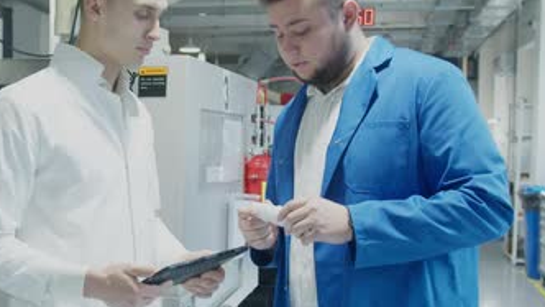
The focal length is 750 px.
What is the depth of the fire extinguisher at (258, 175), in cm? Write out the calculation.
Edges: (267, 152), (259, 198)
Actual size ≈ 18.1 cm
Size in the image = √((267 − 259)² + (198 − 152)²) = 47 px
Depth = focal length × actual size ÷ size in the image = 750 × 18.1 ÷ 47 = 288.8 cm
